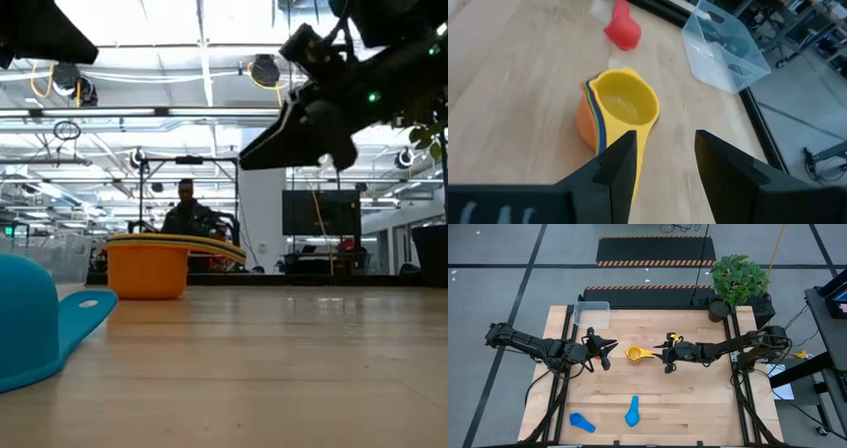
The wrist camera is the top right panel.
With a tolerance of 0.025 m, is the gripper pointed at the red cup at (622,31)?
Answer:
No.
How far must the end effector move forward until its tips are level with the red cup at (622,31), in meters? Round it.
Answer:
Around 0.28 m.
